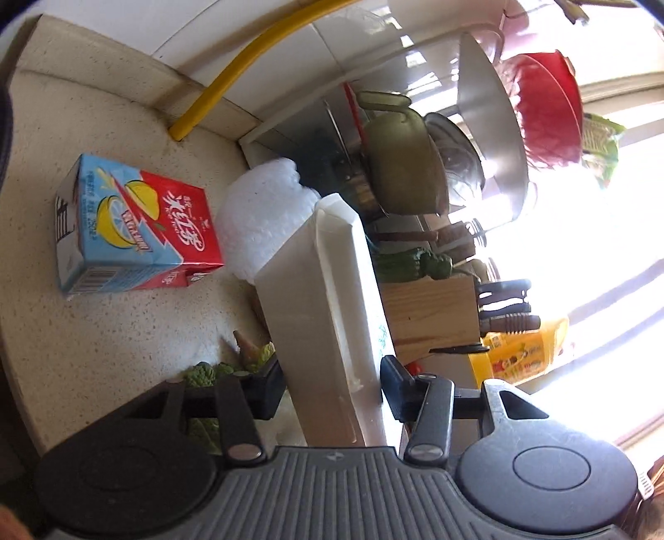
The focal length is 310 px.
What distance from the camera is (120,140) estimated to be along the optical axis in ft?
0.567

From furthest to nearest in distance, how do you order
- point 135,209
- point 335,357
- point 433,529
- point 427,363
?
point 427,363
point 135,209
point 335,357
point 433,529

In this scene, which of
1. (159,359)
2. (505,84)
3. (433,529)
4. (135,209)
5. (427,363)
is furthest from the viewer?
(427,363)

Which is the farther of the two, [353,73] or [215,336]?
[353,73]

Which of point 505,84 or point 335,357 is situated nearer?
point 335,357

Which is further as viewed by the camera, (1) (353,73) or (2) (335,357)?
(1) (353,73)

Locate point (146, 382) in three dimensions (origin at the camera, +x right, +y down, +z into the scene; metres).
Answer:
(-0.105, 0.053, 0.144)

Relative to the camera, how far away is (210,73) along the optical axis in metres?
0.226

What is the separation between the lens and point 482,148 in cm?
45.1

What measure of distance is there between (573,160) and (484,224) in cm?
27.4

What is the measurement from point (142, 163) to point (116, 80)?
81 millimetres

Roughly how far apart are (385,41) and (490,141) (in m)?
0.226

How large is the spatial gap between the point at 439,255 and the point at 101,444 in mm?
502

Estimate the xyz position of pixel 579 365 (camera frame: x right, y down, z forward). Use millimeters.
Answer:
(603, 192, 571)

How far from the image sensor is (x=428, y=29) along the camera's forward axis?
0.822ft

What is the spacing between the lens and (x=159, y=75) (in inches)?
7.27

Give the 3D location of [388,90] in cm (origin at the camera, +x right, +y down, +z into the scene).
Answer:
(7.5, -27.8, 36.9)

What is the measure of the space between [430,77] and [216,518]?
1.646 feet

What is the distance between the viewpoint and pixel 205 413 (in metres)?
0.087

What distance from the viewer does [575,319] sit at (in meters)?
0.579

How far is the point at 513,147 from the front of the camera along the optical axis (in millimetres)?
319

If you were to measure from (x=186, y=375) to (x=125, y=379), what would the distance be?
4.5 centimetres

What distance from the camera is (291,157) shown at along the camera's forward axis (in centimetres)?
42.4
